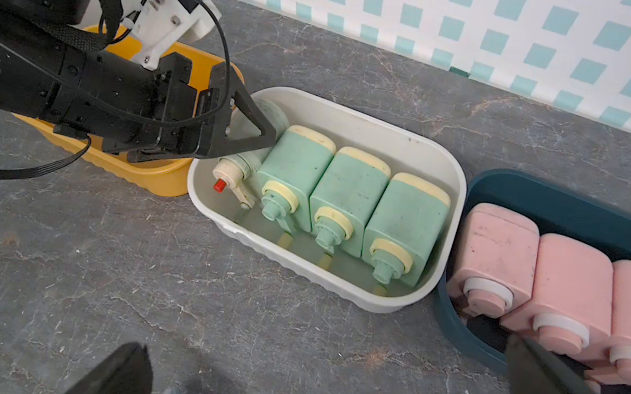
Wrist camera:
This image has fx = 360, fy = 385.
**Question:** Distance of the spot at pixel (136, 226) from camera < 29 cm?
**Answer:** No

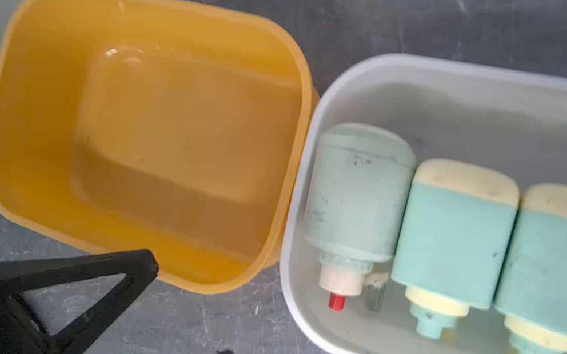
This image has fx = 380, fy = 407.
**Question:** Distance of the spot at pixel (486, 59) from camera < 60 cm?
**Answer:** Yes

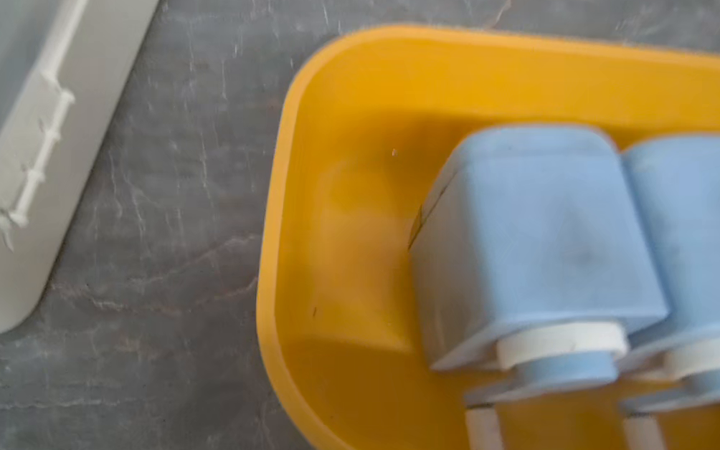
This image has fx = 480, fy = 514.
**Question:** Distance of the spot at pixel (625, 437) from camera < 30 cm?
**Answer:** Yes

